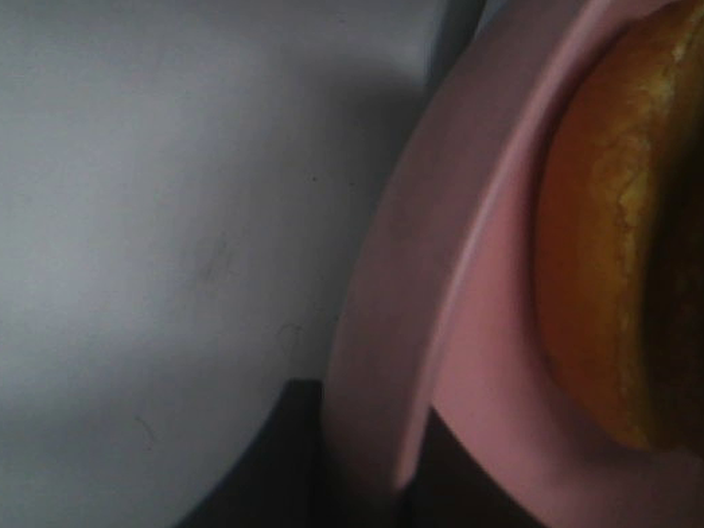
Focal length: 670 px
depth reading for the spot at pixel (673, 30) ... 14 cm
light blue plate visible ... No
the pink plate at (455, 267) observed depth ... 8 cm
the spot at pixel (288, 206) distance from viewpoint ... 22 cm
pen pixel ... Not in view
